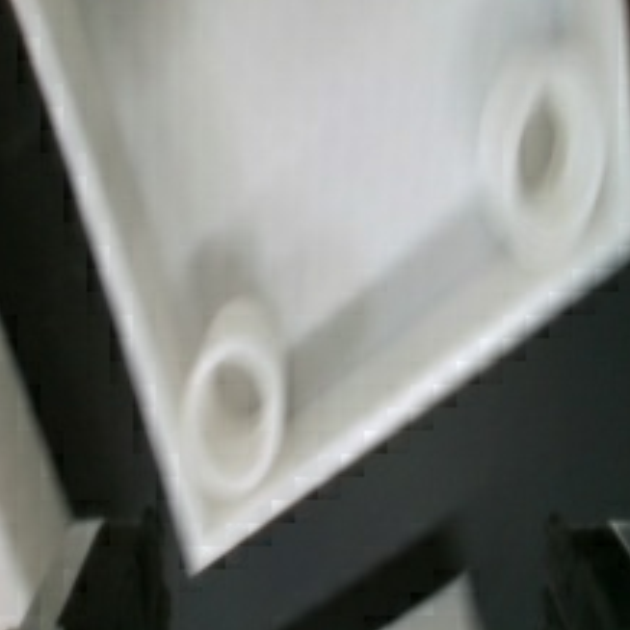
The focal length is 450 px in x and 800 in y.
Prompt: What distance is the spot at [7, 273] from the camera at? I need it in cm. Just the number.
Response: 17.7

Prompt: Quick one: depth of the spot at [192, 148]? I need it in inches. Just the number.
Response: 6.7

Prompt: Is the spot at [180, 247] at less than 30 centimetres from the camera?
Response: yep

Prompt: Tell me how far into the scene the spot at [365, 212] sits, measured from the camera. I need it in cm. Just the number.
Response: 17.4

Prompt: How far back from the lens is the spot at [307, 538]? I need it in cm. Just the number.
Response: 20.0

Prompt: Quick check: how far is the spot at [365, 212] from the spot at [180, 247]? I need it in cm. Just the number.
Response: 7.1

